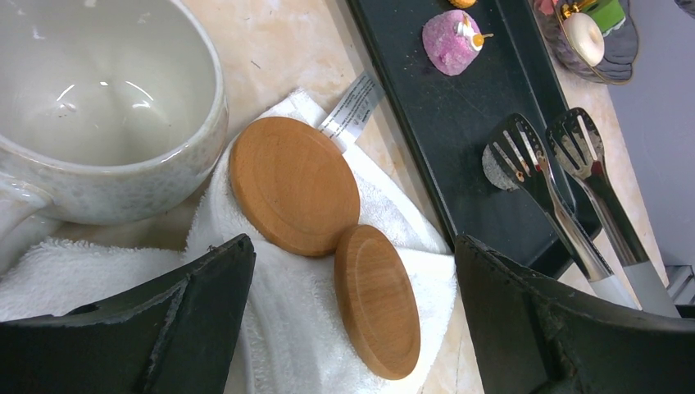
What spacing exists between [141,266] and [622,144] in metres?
0.610

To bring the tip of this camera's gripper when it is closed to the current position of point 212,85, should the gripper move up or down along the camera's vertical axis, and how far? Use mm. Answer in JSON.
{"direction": "up", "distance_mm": 63}

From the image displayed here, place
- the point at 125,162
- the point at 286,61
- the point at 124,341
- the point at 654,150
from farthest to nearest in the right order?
the point at 654,150 → the point at 286,61 → the point at 125,162 → the point at 124,341

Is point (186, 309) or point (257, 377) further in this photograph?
point (257, 377)

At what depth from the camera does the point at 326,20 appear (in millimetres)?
273

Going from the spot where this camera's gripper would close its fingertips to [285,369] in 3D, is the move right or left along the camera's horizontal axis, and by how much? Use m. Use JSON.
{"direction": "left", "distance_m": 0.026}

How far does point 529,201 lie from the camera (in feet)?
1.209

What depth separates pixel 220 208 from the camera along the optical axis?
168 mm

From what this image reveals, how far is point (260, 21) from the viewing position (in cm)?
24.4

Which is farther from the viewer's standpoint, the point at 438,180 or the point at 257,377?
the point at 438,180

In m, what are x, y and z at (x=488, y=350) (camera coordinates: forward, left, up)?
(0.112, -0.043, -0.048)

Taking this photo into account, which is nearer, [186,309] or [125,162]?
[186,309]

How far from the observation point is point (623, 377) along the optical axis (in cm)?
5.8

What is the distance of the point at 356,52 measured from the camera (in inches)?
11.14

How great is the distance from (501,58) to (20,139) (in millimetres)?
406

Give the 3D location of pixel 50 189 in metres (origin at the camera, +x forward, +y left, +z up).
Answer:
(0.111, 0.096, 0.002)

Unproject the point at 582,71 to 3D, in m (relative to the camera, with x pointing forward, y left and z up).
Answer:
(0.431, -0.282, 0.155)

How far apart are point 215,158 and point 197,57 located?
4.2 cm

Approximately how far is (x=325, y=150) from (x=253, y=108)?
2.12 inches

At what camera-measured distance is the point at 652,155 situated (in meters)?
0.557

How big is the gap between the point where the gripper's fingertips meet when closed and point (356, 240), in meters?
0.057

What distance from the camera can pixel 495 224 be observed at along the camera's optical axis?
33.3 cm

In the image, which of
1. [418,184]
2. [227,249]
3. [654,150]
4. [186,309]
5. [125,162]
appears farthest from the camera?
[654,150]

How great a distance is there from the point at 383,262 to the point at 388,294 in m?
0.021

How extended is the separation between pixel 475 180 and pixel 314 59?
0.593 feet

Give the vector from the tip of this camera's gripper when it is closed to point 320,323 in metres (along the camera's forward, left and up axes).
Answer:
(0.018, 0.015, -0.041)

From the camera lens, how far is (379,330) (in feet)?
0.626
